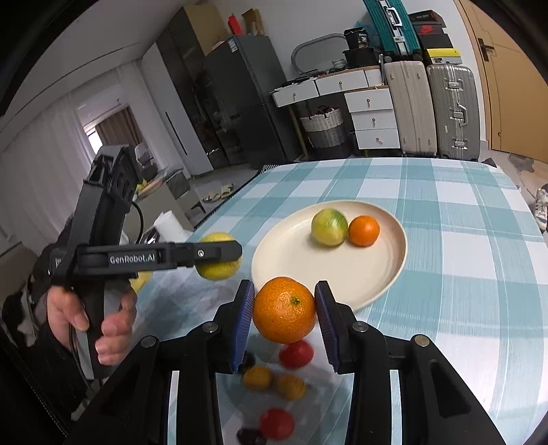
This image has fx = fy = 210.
(1) If they were exactly equal in size, which would fill more of the frame: the yellow-green fruit located at (329, 224) or the orange located at (284, 309)?
Solution: The orange.
(2) Is `depth(the yellow-green fruit located at (329, 224)) - depth(the orange located at (284, 309))` positive or negative?
Solution: Positive.
